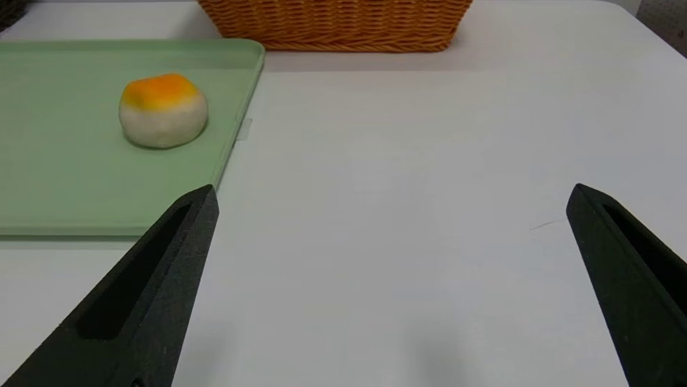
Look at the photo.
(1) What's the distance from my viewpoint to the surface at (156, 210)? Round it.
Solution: roughly 0.28 m
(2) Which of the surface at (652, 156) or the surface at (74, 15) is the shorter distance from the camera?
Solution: the surface at (652, 156)
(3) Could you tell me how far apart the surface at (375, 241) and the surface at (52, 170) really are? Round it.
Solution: roughly 0.23 m
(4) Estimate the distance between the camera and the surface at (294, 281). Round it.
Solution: roughly 0.24 m
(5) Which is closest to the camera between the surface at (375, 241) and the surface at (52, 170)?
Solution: the surface at (375, 241)
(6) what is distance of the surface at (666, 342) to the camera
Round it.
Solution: roughly 0.07 m
